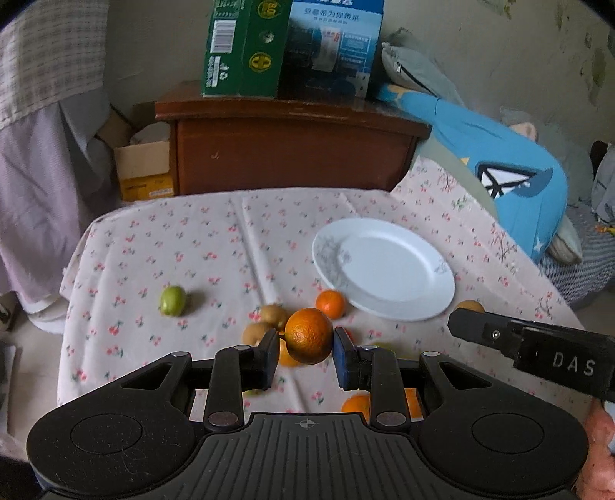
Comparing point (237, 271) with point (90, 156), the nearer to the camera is point (237, 271).
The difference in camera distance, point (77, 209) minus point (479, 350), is 12.2 cm.
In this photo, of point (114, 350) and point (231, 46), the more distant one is point (231, 46).
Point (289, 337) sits 14.0 cm from the camera.
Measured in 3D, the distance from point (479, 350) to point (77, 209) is 69.6 cm.
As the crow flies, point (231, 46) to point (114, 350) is 40.6 cm.
